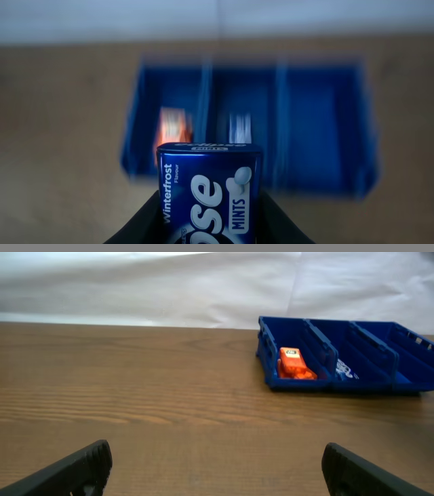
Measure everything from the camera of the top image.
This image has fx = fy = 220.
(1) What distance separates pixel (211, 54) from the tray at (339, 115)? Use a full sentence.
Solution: As the crow flies, pixel (211, 54) to the tray at (339, 115) is 23.3 cm.
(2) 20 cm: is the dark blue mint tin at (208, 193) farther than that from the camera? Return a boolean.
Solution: False
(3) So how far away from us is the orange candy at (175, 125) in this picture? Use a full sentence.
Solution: From the viewpoint of this photo, the orange candy at (175, 125) is 30.1 cm away.
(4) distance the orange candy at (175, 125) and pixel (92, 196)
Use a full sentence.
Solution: The estimated distance from pixel (92, 196) to the orange candy at (175, 125) is 17.1 cm.
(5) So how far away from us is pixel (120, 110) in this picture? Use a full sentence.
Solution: From the lens, pixel (120, 110) is about 37.9 cm away.
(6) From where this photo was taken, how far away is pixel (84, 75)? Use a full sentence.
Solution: Pixel (84, 75) is at a depth of 41.2 cm.
